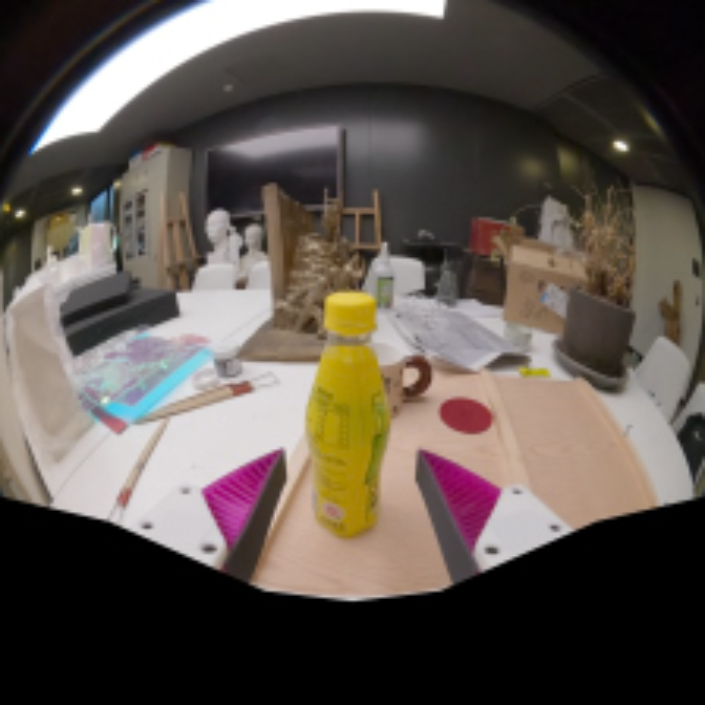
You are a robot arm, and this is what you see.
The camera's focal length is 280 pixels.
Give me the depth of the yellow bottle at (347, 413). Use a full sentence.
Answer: From the lens, the yellow bottle at (347, 413) is about 16.6 centimetres away.
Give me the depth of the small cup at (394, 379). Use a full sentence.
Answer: From the lens, the small cup at (394, 379) is about 38.4 centimetres away.
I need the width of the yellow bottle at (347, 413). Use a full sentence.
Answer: The true width of the yellow bottle at (347, 413) is 5.4 centimetres.
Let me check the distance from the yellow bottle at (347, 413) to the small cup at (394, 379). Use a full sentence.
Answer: The yellow bottle at (347, 413) and the small cup at (394, 379) sit about 22.7 centimetres from each other.
